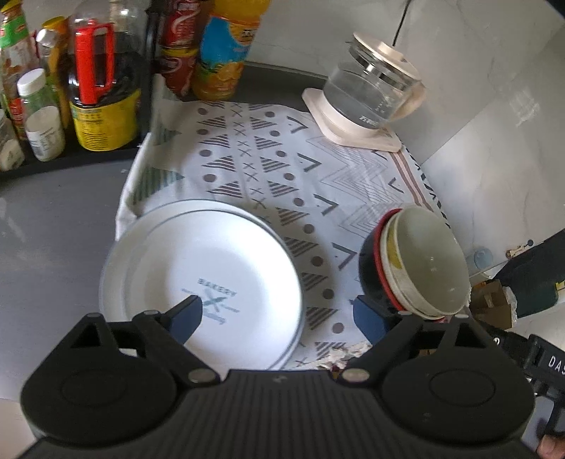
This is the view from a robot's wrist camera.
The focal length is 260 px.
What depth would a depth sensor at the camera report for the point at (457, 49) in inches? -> 18.4
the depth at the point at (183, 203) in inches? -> 10.6
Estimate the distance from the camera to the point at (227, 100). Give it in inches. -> 16.8
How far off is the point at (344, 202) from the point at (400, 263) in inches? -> 7.2
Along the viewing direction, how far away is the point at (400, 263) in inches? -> 10.3
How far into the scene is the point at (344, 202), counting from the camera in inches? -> 16.6
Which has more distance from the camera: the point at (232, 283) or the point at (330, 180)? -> point at (330, 180)
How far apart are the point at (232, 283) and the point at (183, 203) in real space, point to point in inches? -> 4.1
